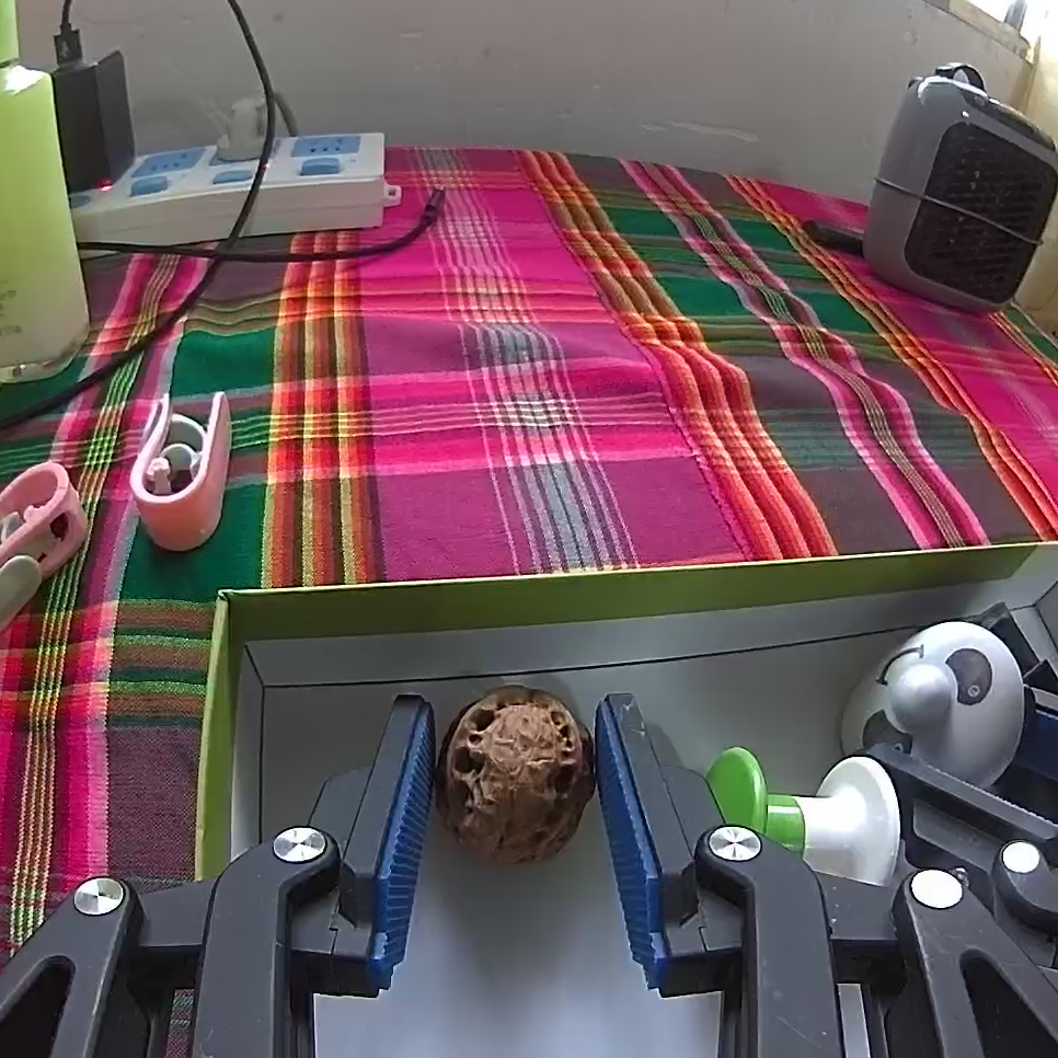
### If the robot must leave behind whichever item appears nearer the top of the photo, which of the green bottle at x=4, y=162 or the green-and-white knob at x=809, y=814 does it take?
The green-and-white knob.

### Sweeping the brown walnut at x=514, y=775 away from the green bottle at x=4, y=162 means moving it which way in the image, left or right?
Right.

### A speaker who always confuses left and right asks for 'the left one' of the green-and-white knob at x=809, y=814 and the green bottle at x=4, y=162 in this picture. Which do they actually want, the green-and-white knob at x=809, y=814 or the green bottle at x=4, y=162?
The green-and-white knob.

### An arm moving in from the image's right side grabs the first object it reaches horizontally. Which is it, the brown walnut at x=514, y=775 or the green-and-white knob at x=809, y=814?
The green-and-white knob.

